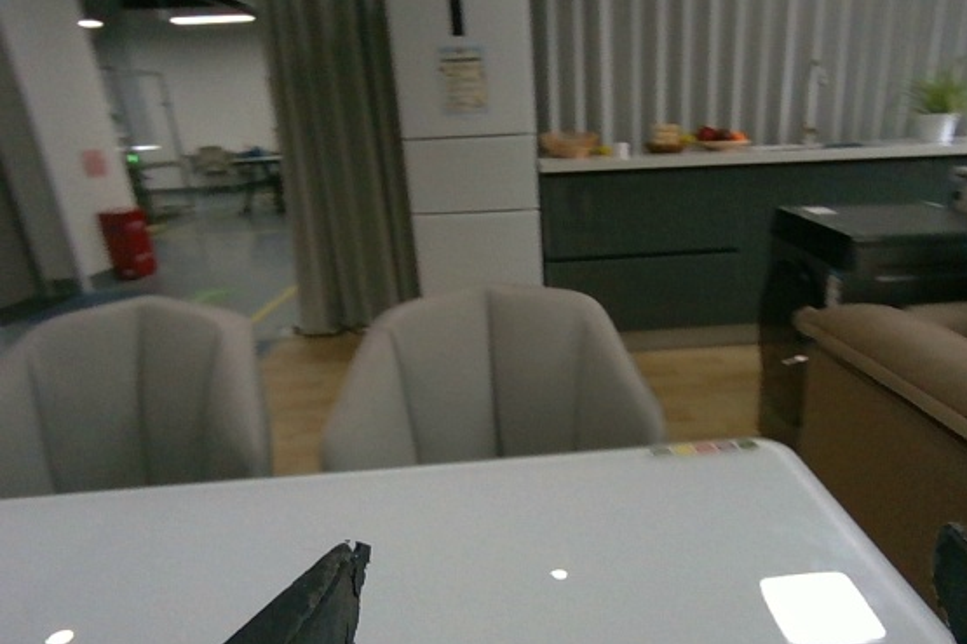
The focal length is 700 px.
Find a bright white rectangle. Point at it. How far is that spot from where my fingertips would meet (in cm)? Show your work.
Where the fingertips would meet: pixel (612, 550), depth ≈ 10.0 cm
Bright white rectangle: pixel (819, 608), depth ≈ 60.0 cm
Ahead = object depth - fingertip depth = 60.0 - 10.0 = 50.0 cm
Right of the fingertips ≈ 21.9 cm
Down from the fingertips ≈ 16.3 cm
Total distance = √(ahead² + right² + down²) = √(50.0² + 21.9² + 16.3²) = 57.0 cm
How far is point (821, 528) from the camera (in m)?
0.708
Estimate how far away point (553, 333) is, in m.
0.942
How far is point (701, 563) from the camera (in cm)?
66.6
